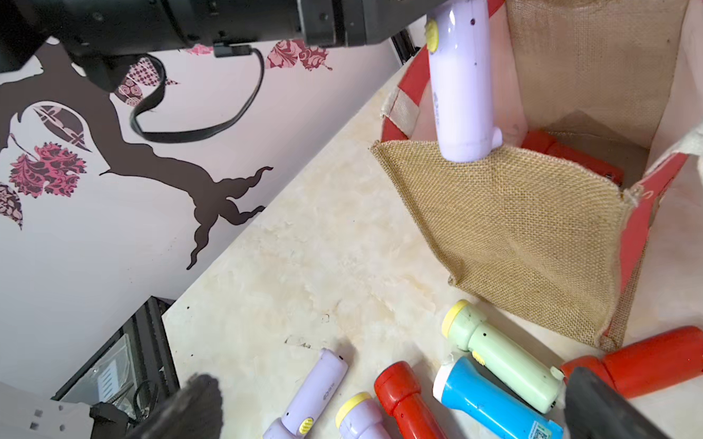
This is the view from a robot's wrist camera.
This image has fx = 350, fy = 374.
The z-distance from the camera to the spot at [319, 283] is 22 in.
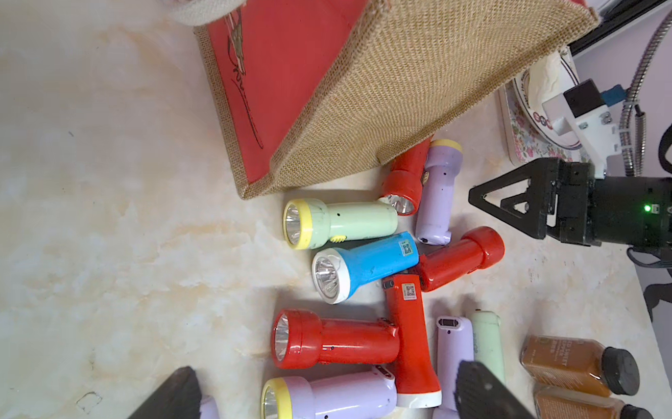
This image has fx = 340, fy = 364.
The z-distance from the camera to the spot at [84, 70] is 11 in.
